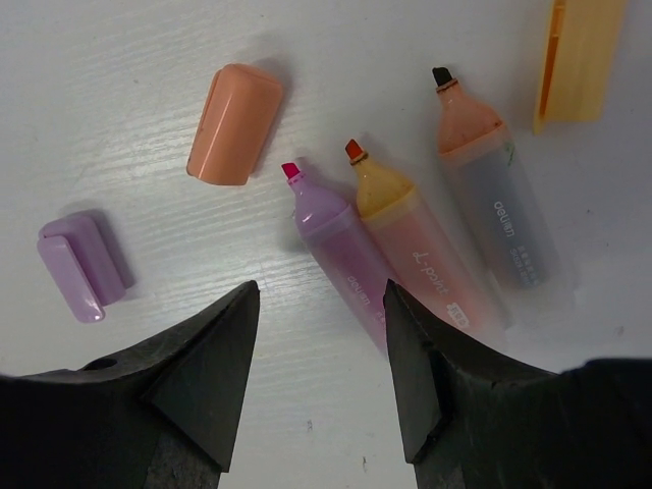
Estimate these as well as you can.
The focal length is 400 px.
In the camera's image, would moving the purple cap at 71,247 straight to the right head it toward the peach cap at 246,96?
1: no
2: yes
2
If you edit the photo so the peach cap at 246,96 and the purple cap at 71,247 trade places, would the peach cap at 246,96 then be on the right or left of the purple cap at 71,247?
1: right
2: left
2
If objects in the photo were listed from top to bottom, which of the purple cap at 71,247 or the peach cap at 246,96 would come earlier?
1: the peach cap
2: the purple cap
1
